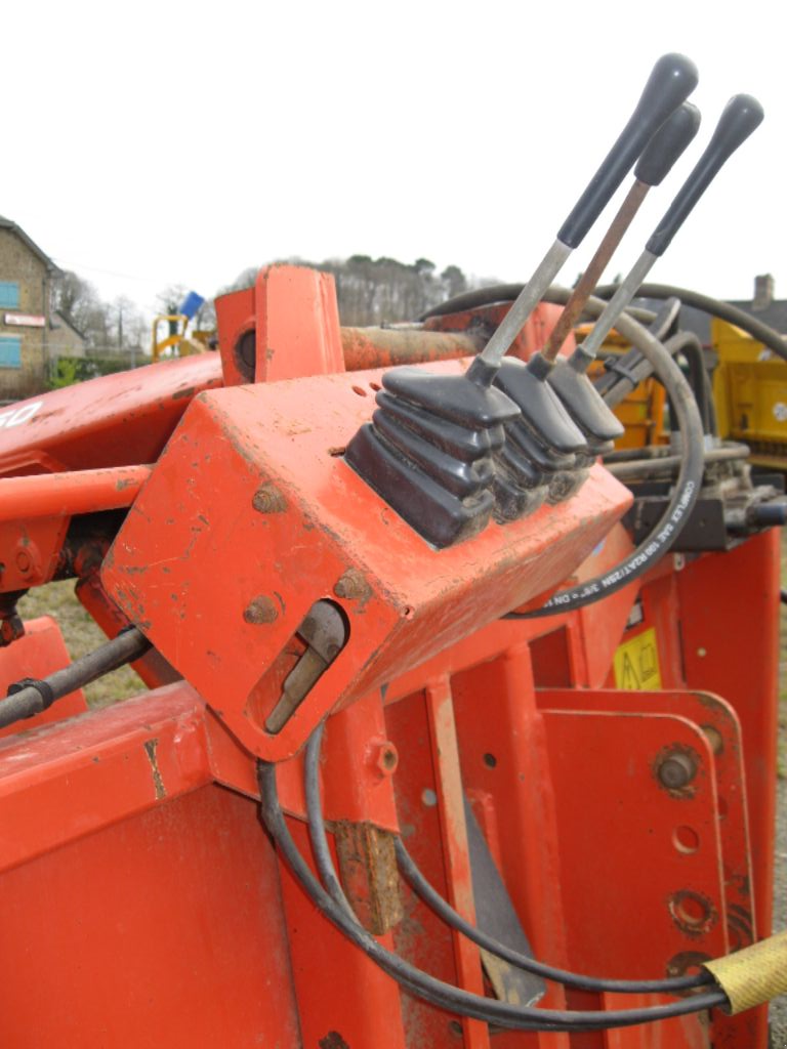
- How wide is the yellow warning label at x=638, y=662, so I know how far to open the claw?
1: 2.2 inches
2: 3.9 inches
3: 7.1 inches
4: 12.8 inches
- 1
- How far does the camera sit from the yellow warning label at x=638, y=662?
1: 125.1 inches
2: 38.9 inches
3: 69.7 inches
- 3
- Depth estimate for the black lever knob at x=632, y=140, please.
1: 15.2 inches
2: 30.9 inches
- 2
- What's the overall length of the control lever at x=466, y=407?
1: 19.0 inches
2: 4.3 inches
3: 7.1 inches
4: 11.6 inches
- 4
